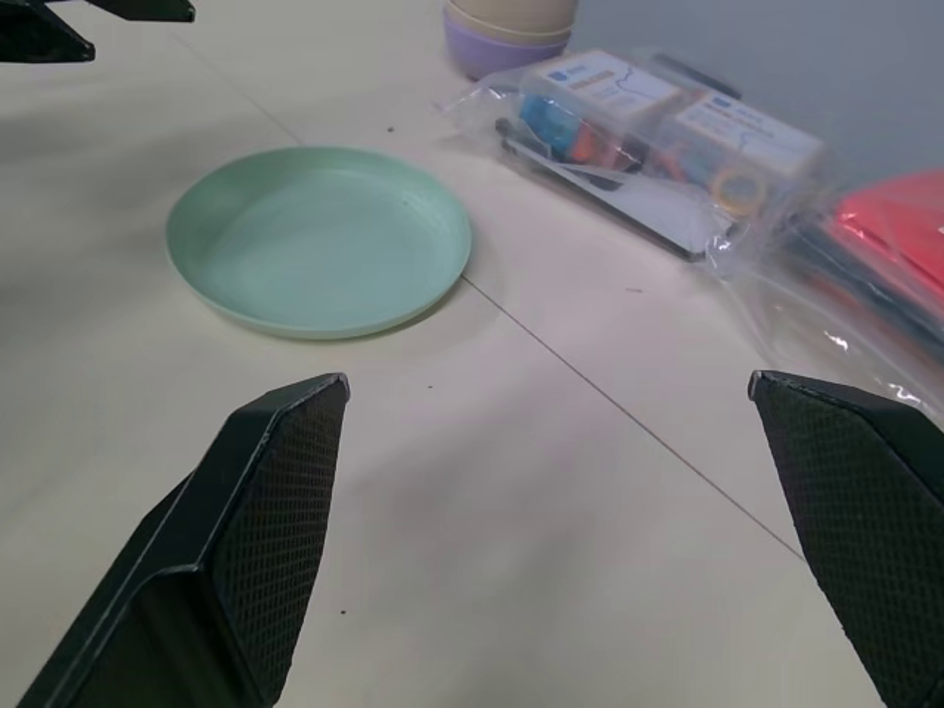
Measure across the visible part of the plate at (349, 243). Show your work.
True size: about 19.7 cm
Endpoints: (165, 243), (471, 243)
Size in pixels = 471 - 165 = 306 px
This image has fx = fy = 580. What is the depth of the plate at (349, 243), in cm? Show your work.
Distance from the camera = focal length * true size / size in pixels = 580 * 19.7 / 306 = 37.3 cm
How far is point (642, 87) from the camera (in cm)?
51.4
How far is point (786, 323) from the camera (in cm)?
37.8
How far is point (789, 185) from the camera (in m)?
0.439
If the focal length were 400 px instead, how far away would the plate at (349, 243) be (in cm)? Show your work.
Distance from the camera = focal length * true size / size in pixels = 400 * 19.7 / 306 = 25.8 cm
